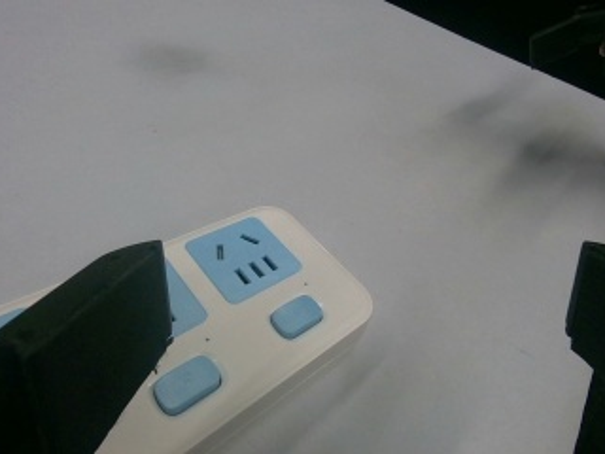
Query: I'm trying to tell which is farther from the camera, the surface at <403, 40> or the surface at <114, 401>.
a: the surface at <403, 40>
b: the surface at <114, 401>
Result: a
Query: Which is nearer in depth, the surface at <501, 419> or the surface at <44, 214>?
a: the surface at <501, 419>
b: the surface at <44, 214>
Result: a
Query: Can you tell how far the surface at <70, 76> is from the camera?
a: 29 centimeters
b: 15 centimeters
c: 55 centimeters
d: 104 centimeters
Result: a
Query: In this picture, how far from the camera is the surface at <560, 80>?
a: 22 centimeters
b: 49 centimeters
Result: b
Query: Tell me the distance between the camera and the surface at <484, 288>.
a: 13 centimeters
b: 22 centimeters
Result: b
